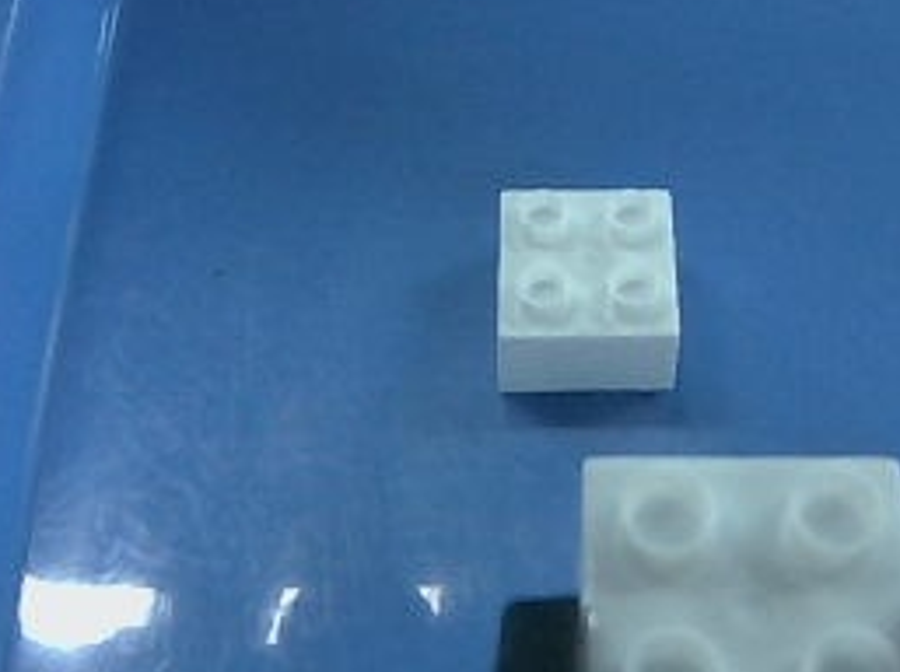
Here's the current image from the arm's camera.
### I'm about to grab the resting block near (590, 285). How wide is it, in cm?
Somewhere near 3.1cm.

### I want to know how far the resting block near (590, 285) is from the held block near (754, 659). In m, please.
Looks like 0.141m.

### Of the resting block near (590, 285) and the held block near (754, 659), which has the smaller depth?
The held block is nearer the lens.

